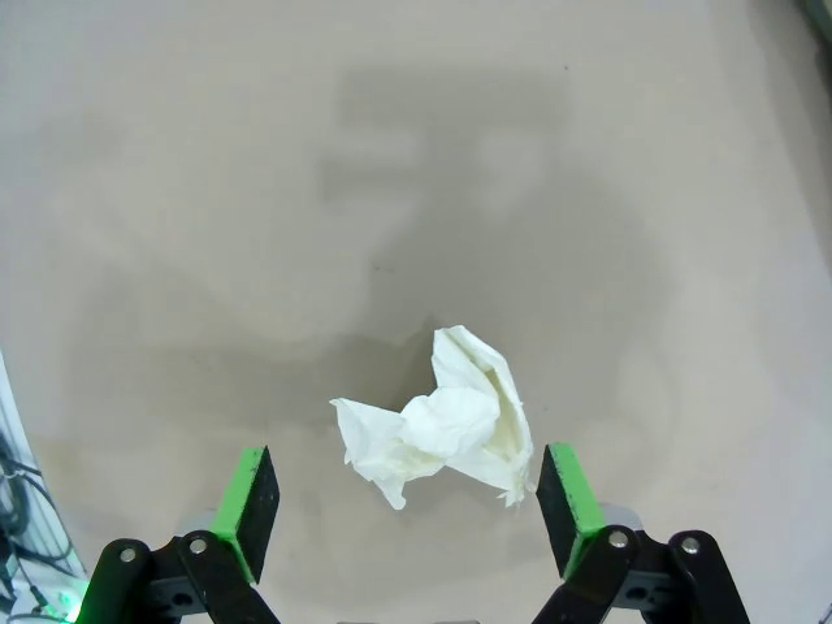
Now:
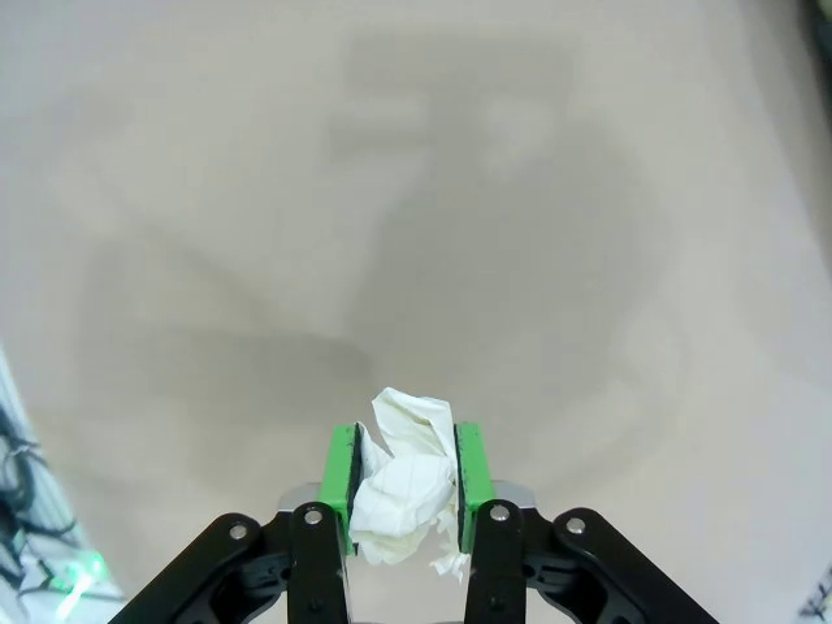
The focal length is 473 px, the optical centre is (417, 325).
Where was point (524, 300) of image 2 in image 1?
[557, 339]
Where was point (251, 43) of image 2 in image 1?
[282, 64]
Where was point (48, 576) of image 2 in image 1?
[41, 603]
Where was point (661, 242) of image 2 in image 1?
[691, 279]
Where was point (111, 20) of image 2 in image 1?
[132, 32]
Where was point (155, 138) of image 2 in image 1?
[176, 159]
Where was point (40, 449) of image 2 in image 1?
[40, 477]
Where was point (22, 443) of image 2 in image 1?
[19, 467]
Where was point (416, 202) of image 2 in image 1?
[451, 236]
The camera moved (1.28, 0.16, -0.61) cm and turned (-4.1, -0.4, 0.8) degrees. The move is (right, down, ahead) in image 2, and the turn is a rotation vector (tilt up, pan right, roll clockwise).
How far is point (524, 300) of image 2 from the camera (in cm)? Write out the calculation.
Same point in image 1: (557, 339)
Lens distortion: small
With the camera's turn undone = (557, 339) rotated by (4.1, 0.4, -0.8) degrees = (561, 303)
Shift in x = 561 - 524 = 37 px
Pixels from centre = 561 - 417 = 144 px
Depth = (focal length * move right - pixels from centre * move ahead) / shift = (473 * 1.28 - 144 * (-0.61)) / 37 = (605.44 - (-87.84)) / 37 = 693.28 / 37 = 18.7 cm
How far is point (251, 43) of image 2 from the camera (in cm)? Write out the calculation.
Same point in image 1: (282, 64)
Lens distortion: too large to triangulate
Depth by eye: about 14.2 cm
